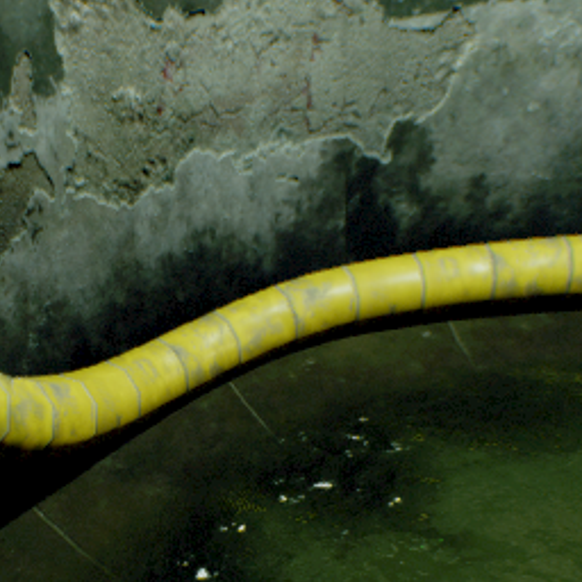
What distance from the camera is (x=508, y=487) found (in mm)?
4394

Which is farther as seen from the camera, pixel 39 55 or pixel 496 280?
pixel 496 280

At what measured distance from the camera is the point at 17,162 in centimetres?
375

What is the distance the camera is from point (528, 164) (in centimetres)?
549

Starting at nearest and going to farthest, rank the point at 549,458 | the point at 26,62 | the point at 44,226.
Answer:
the point at 26,62 → the point at 44,226 → the point at 549,458

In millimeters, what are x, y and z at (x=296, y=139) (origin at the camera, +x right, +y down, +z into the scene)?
(-10, -897, 4981)

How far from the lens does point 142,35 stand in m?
4.19

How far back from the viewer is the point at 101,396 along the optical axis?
379cm

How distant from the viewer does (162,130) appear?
175 inches

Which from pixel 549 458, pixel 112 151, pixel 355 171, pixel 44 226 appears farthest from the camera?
pixel 355 171

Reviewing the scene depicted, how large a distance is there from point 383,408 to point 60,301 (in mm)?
2182

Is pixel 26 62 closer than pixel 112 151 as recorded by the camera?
Yes

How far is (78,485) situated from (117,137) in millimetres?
1960

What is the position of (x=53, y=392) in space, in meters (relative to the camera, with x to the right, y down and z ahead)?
(-1.15, 0.47, 3.39)

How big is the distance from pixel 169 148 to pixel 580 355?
302 cm

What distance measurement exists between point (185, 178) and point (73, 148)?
2.60 feet

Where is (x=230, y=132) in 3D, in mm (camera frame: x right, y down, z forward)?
(-400, -911, 4724)

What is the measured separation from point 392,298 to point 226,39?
75.2 inches

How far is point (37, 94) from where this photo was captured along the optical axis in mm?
3799

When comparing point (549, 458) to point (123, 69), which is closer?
point (123, 69)

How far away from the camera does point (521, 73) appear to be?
207 inches

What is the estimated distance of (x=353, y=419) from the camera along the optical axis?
4787 mm

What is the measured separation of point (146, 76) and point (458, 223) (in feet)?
7.99
